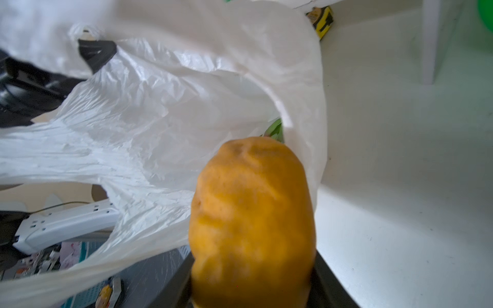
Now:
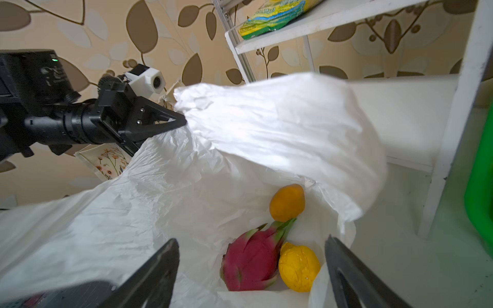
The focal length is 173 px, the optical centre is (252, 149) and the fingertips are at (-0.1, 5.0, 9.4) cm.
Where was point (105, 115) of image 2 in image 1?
[15, 70]
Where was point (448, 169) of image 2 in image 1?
out of view
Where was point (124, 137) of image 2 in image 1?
[59, 91]
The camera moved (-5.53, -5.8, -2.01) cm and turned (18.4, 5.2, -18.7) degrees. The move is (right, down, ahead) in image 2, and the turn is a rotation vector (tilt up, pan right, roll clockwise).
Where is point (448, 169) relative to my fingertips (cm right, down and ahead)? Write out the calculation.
In image 1: out of view, so can't triangulate
Estimated depth ~ 18.4 cm
Right of the camera ~ 21.0 cm
Down from the camera ~ 2.0 cm
From the fingertips = (right, down, depth) - fingertips = (21.0, 2.0, 18.4) - (-0.1, 5.0, 9.4) = (21.1, -3.0, 9.0) cm
Is that point where the fingertips would close? no
